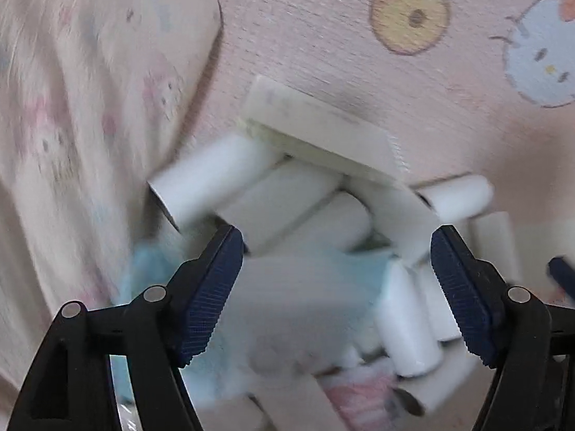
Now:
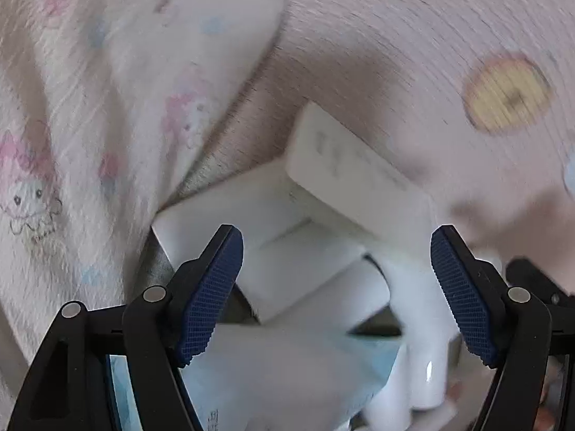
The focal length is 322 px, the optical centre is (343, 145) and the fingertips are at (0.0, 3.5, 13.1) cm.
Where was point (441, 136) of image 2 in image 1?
[369, 70]
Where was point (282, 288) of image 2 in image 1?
[267, 219]
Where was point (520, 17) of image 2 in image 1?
out of view
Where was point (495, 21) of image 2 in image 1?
out of view
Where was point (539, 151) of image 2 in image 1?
[471, 62]
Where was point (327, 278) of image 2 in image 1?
[310, 206]
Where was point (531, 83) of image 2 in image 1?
out of view
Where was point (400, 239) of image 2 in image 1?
[370, 169]
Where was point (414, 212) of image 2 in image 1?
[375, 144]
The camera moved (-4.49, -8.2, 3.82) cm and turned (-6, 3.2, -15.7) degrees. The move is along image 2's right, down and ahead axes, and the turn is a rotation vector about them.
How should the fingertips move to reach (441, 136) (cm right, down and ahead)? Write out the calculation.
Match in image 1: (369, 70)
Lens distortion: small
With the camera's turn undone = (369, 70) rotated by (6, -3.2, 15.7) degrees = (376, 42)
Disparity in y = 42 - 136 = -94 px
Pixels from centre = 42 - 145 = -103 px
Depth = (focal length * move down - pixels from centre * move ahead) / disparity = (322 * (-8.2) - (-103) * 3.82) / (-94) = (-2640.4 - (-393.46)) / (-94) = -2246.94 / (-94) = 23.9 cm
Right of the camera ≈ 7.5 cm
Down from the camera ≈ -0.7 cm
Offset = (right, down, depth) - fingertips = (7.5, -0.7, 23.9) - (0.0, 3.5, 13.1) = (7.5, -4.2, 10.8) cm
Would closing now pinch that exact spot? no
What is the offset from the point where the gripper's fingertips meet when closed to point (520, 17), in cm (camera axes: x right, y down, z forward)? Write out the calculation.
Match in image 1: out of view, so can't triangulate
Depth ≈ 17.1 cm
Right of the camera ≈ 11.3 cm
Down from the camera ≈ -8.1 cm
Offset = (right, down, depth) - fingertips = (11.3, -8.1, 17.1) - (0.0, 3.5, 13.1) = (11.3, -11.6, 4.0) cm
Would closing now pinch that exact spot? no
